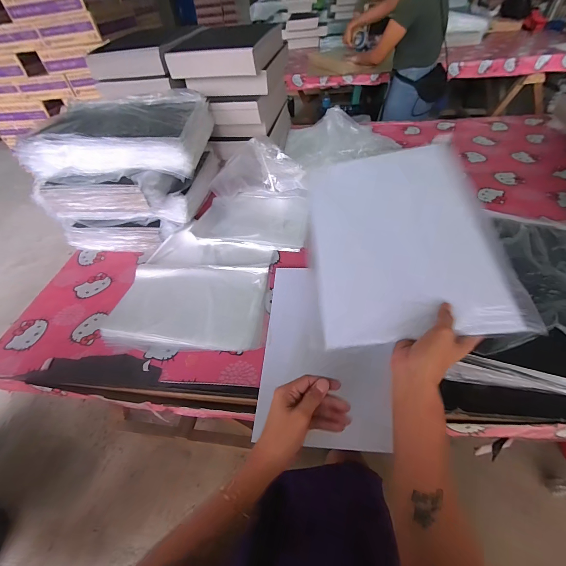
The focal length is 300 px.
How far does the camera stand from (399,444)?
34.8 centimetres

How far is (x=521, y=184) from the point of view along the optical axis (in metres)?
0.918

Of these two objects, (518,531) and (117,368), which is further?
(518,531)

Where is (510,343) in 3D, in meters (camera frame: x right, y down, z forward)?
(0.331, 0.089, 0.435)

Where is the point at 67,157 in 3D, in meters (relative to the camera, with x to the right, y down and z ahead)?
(-0.519, -0.300, 0.717)

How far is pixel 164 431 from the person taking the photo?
118.3 centimetres

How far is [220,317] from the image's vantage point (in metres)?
0.626

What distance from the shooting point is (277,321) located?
0.616 meters

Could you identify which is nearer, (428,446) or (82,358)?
(428,446)

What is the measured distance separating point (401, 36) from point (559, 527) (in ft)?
7.400

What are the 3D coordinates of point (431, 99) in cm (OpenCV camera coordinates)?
(88.1, -108.8, 179.8)

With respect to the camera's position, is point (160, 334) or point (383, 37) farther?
point (383, 37)

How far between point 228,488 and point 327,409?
15.1cm

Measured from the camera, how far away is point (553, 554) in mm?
1018

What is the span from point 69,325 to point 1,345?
13.7 cm

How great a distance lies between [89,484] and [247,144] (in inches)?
58.11

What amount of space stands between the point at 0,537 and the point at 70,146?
1.362m

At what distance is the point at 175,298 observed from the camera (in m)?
0.672

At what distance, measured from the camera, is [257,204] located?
911mm

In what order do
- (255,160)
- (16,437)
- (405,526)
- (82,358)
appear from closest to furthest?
(405,526)
(82,358)
(255,160)
(16,437)

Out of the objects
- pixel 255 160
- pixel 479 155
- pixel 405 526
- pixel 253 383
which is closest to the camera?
pixel 405 526

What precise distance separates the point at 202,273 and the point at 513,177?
0.986 m

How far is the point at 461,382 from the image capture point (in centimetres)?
49.4
